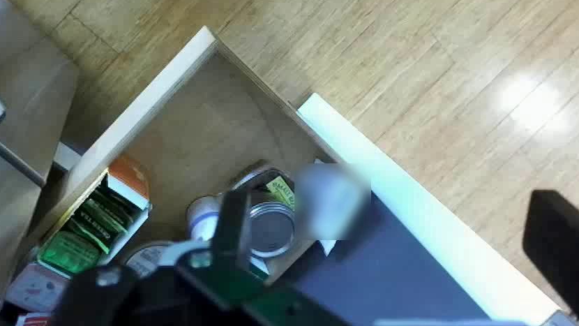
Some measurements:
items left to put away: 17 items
How long would a straight line from the spot at x=523, y=15 to the point seen at x=148, y=105 be? Tell me briefly. It comes to 121.3 cm.
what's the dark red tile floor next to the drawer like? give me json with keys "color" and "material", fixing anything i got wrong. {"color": "light tan", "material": "wood planks, not dark red tile"}
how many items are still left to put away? 17 items
ok so the spot at x=523, y=15 and the point seen at x=148, y=105, which one is further away from the camera in this shot
Tell me briefly. The spot at x=523, y=15 sits farther back.
Find the distance between the box seen at x=124, y=234 and the spot at x=521, y=142. Tell me briefly. 138.7 cm
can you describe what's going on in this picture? it's a view looking down into an open drawer above a light wood floor. there are some round containers and a box with green packets gathered toward one end, and part of the drawer bottom is empty. dark parts of what looks like the gripper poke in at the edges, and a blurry pale shape sits near the middle.
Which of these two is further from the camera: the box seen at x=124, y=234, the spot at x=554, y=229? Tell me briefly. Probably the box seen at x=124, y=234.
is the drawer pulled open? yes, the drawer is open and you can see inside it.
